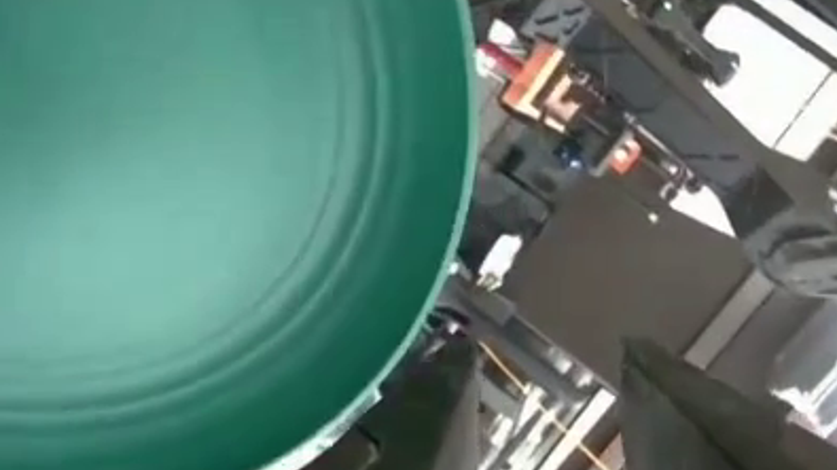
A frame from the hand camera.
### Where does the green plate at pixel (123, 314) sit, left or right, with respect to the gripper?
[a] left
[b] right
[a] left

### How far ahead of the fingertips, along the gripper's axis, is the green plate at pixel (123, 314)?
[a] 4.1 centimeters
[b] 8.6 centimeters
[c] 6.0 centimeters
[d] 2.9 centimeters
[b] 8.6 centimeters

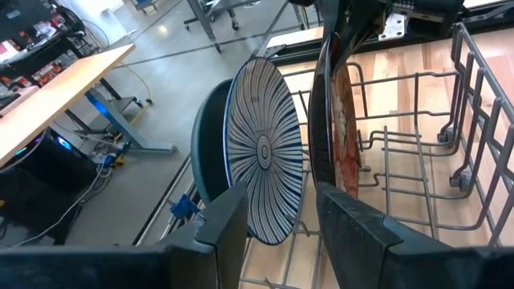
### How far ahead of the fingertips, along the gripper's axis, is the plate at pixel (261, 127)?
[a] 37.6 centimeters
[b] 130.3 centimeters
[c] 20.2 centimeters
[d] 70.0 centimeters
[c] 20.2 centimeters

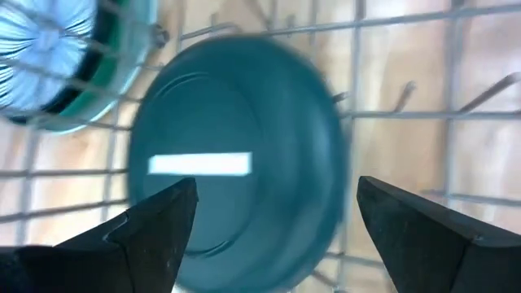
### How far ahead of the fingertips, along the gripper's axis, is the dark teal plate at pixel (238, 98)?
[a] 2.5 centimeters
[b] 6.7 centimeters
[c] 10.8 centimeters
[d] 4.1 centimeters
[b] 6.7 centimeters

